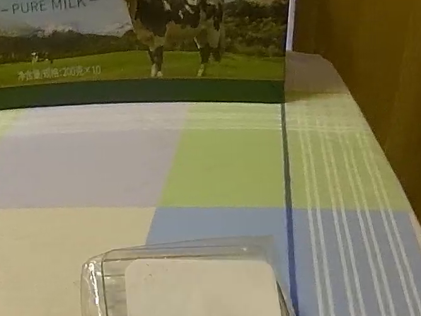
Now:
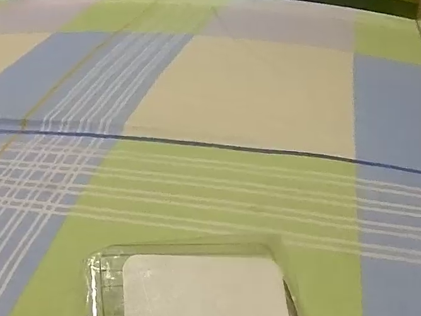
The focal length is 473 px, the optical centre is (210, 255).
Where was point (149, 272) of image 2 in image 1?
moved
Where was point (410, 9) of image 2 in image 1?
[270, 91]
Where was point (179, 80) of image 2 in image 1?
out of view
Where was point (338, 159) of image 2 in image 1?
out of view
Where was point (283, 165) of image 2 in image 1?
out of view
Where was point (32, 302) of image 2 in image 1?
out of view
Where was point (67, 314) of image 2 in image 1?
out of view
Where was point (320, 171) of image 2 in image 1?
out of view
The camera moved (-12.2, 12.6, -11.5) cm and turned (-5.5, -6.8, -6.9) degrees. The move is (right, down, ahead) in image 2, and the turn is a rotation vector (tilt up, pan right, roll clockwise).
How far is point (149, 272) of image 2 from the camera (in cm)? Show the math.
Match in image 1: it moved, so can't triangulate
Depth by eye ≈ 13.4 cm
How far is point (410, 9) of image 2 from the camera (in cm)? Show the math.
Match in image 1: (270, 91)
Lens distortion: too large to triangulate
Depth by eye ≈ 45.8 cm
